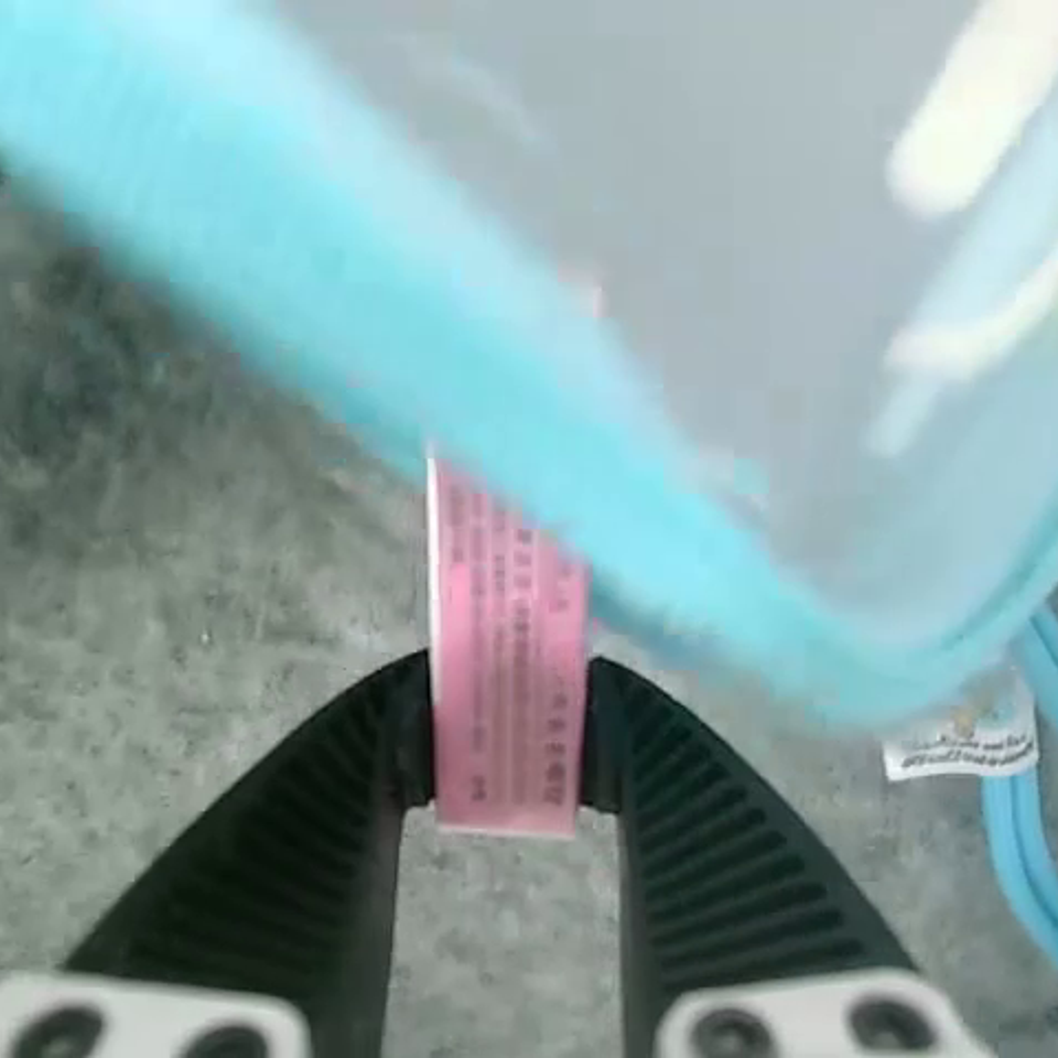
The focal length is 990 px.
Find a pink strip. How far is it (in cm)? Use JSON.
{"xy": [508, 640], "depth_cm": 11.7}
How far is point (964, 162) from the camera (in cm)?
16.1
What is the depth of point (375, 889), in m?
0.10
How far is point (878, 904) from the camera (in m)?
0.21
